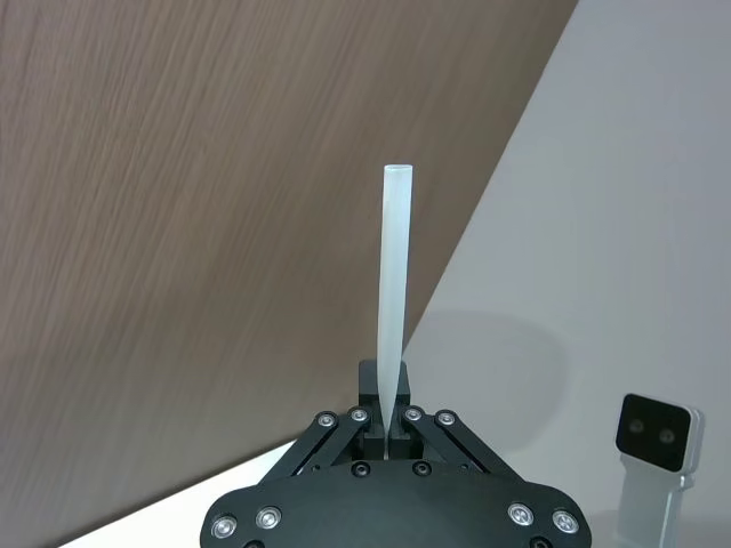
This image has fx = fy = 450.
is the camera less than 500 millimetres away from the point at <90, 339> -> yes
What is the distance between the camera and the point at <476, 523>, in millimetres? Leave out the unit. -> 115
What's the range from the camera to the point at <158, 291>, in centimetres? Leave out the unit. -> 31.1
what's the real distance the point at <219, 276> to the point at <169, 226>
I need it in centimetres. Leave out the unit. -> 6.7
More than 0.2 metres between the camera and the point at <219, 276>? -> yes
